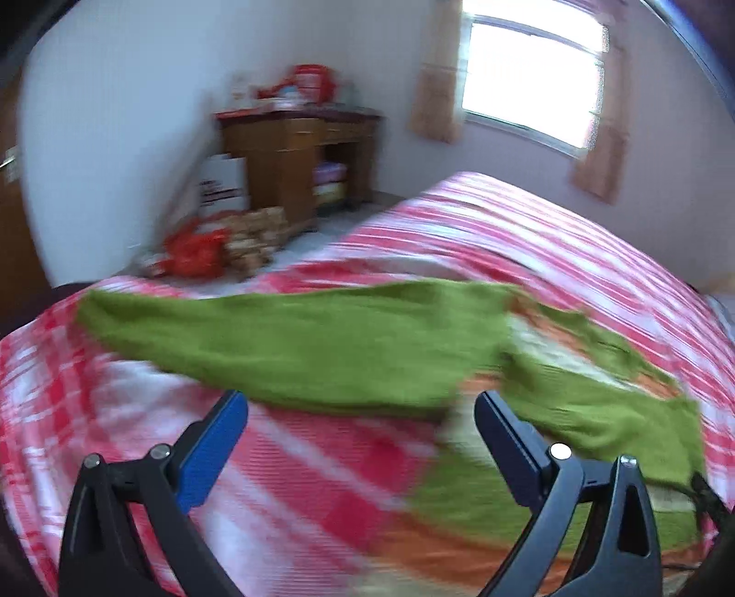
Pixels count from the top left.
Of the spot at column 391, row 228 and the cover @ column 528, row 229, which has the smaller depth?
the spot at column 391, row 228

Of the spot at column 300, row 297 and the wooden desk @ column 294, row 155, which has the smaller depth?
the spot at column 300, row 297

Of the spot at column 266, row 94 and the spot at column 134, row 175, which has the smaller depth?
the spot at column 134, row 175

